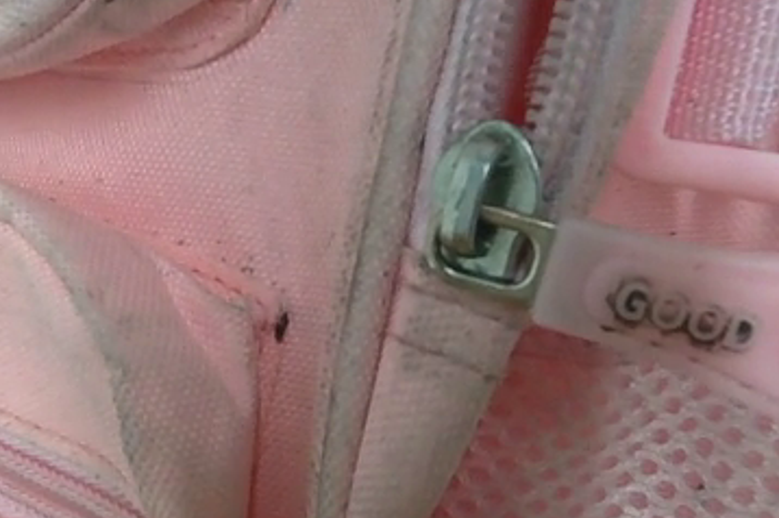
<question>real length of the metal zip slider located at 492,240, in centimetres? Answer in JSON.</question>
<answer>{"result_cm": 1.5}</answer>
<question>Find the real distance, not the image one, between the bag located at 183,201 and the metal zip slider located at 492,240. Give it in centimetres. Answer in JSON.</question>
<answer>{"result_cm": 4.6}</answer>
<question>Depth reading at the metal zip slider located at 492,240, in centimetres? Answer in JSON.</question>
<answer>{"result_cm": 7.5}</answer>
